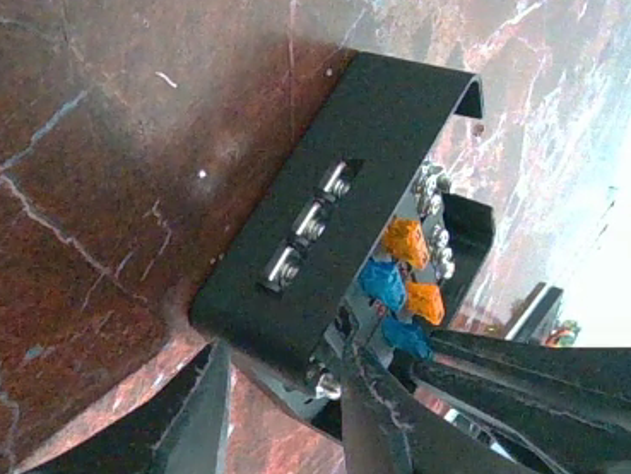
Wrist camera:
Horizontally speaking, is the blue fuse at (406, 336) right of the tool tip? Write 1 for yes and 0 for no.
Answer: 1
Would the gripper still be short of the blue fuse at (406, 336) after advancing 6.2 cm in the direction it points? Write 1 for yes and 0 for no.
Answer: 0
